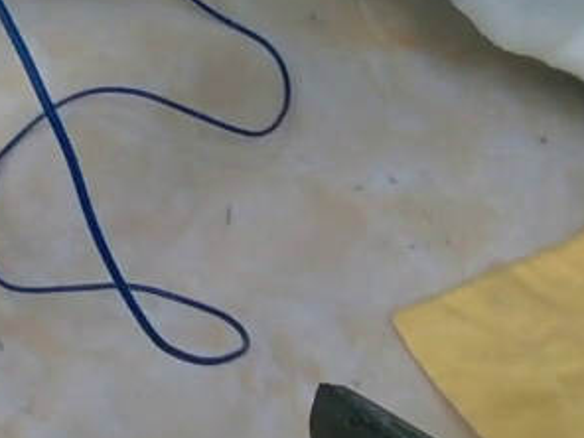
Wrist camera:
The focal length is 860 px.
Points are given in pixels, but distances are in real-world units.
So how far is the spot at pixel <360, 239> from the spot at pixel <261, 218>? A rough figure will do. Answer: 3 cm
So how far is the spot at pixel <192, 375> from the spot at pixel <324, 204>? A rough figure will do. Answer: 7 cm
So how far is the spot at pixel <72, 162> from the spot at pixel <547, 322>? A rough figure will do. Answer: 16 cm
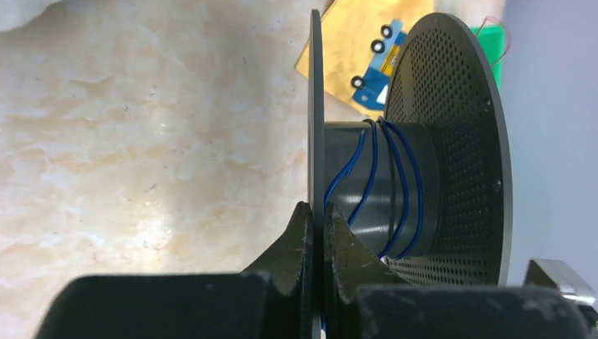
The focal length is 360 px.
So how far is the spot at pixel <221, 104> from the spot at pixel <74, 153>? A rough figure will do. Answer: 13 cm
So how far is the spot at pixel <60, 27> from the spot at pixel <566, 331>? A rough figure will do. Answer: 31 cm
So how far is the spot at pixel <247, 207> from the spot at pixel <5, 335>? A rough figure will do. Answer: 21 cm
